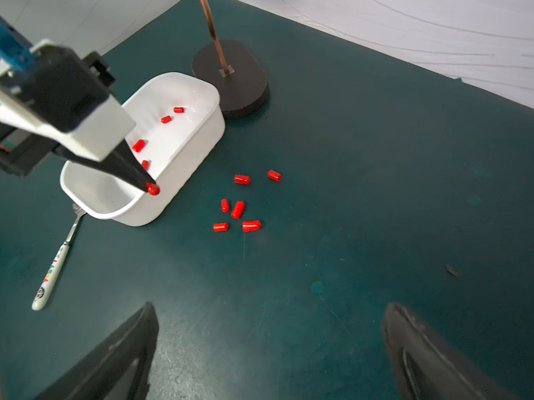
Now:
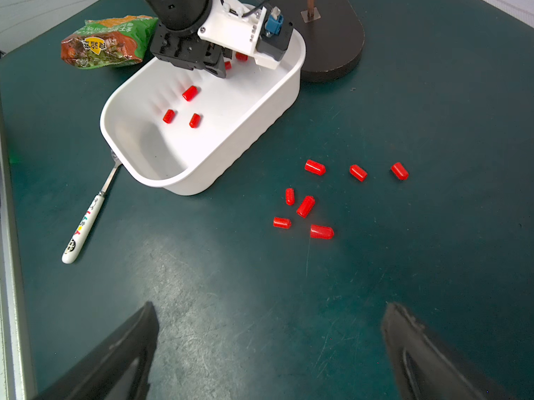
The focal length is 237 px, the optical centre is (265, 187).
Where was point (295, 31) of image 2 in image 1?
[206, 83]
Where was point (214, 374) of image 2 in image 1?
[177, 364]
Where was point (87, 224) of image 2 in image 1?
[55, 271]
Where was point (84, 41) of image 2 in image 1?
hidden
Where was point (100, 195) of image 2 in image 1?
[64, 244]
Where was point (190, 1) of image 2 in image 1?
moved
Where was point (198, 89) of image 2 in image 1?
[145, 141]
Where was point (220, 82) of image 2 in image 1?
[162, 133]
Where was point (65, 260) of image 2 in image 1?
[35, 307]
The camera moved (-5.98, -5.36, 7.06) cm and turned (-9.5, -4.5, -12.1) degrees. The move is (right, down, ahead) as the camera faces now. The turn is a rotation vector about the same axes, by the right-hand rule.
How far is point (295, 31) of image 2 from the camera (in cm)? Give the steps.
In image 1: (206, 83)
Lens distortion: small, but non-square pixels can throw off triangulation
Depth by eye ≈ 29.5 cm
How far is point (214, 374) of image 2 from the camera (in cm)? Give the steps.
In image 1: (177, 364)
Lens distortion: small, but non-square pixels can throw off triangulation
Depth by eye ≈ 23.1 cm
